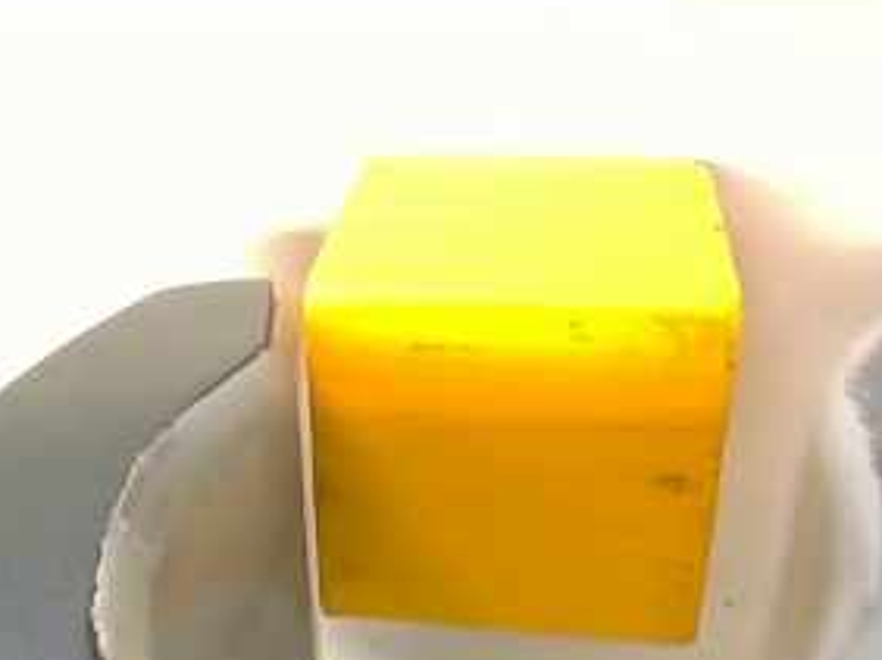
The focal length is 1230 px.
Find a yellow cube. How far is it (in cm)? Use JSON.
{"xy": [520, 326], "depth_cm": 10.0}
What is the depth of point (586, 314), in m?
0.098
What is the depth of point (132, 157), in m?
0.143
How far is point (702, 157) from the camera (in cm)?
12.8
